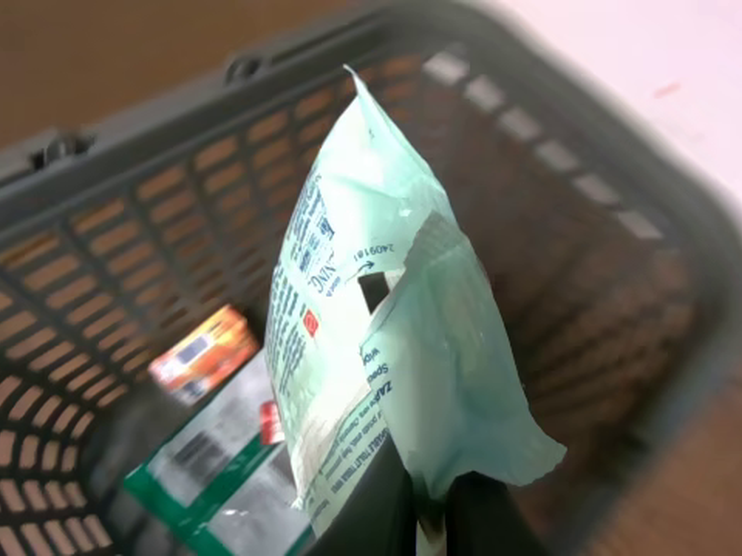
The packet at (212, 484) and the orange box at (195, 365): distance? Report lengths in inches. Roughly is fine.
Approximately 4 inches.
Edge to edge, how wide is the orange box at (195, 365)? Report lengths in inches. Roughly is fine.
Roughly 2 inches.
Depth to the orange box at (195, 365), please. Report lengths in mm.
Somewhere near 397 millimeters.
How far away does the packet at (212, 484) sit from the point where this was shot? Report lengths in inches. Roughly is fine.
Estimated at 16 inches.
